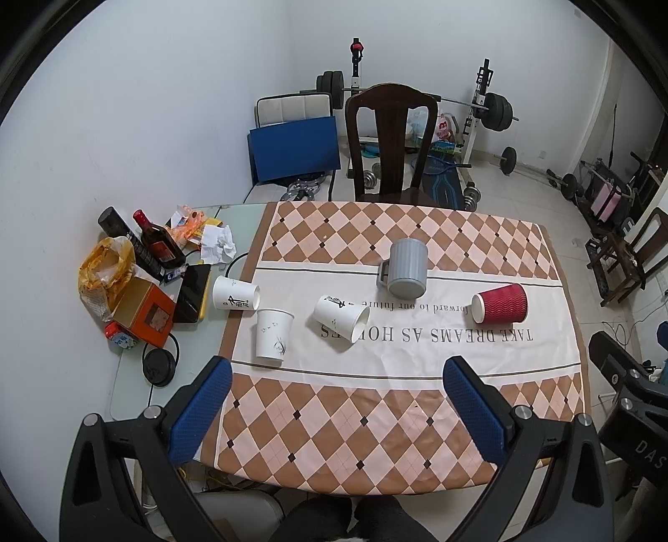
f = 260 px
real distance the spot at column 399, row 439 to the spot at column 141, row 178: 0.833 m
viewer distance to the spot at column 319, row 461: 0.364 m
the spot at column 469, row 471 depth (from camera): 0.327 m
the spot at column 317, row 144 distance to camera: 1.151 m
more distant: the spot at column 141, row 178 or the spot at column 524, row 175: The spot at column 524, row 175
